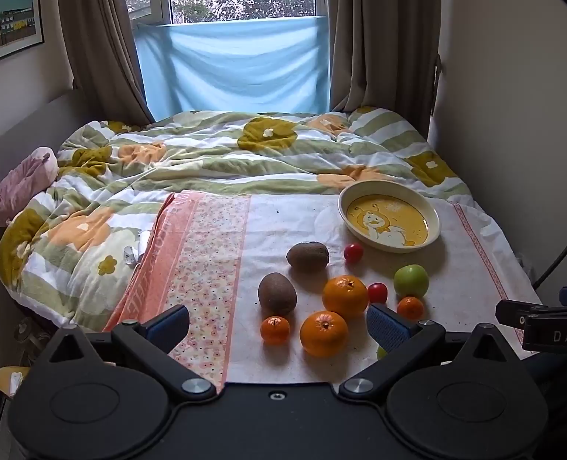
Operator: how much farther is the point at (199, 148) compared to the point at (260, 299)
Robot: 75.2 centimetres.
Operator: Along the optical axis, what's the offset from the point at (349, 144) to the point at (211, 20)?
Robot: 18.4 centimetres.
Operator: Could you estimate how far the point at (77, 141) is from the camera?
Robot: 106.8 centimetres.
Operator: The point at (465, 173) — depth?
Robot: 113.5 centimetres.
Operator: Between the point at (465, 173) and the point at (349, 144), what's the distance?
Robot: 64.7 centimetres.
